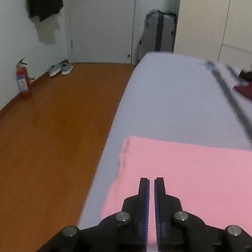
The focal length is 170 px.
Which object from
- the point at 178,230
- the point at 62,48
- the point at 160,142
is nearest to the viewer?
the point at 178,230

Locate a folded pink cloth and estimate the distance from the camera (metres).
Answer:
[206,177], 0.213 metres

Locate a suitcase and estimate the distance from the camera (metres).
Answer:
[159,33], 1.309 metres

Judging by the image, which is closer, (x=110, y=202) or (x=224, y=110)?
(x=110, y=202)

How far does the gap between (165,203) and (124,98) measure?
37.4 centimetres

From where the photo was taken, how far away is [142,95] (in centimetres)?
44.2

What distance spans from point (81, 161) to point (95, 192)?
67.7 centimetres

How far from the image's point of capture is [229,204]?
17.7cm

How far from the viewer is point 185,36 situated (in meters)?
1.172

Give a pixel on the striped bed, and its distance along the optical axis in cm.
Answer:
[170, 100], 42.7 cm

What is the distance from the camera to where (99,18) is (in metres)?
1.667

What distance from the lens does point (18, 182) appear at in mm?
746

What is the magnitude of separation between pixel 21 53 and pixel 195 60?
56.61 inches

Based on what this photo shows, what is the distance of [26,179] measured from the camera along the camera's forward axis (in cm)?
76.7

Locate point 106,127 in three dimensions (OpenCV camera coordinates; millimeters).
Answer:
(-122, 7, 1098)

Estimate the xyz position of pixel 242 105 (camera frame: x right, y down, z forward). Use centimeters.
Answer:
(34.4, -6.9, 42.5)

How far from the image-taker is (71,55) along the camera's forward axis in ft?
6.541

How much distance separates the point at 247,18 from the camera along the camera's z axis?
0.922 metres

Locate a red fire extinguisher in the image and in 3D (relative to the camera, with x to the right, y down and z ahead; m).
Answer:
(24, 83), at (-0.905, -0.378, 1.284)

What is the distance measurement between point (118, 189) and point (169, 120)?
213 mm
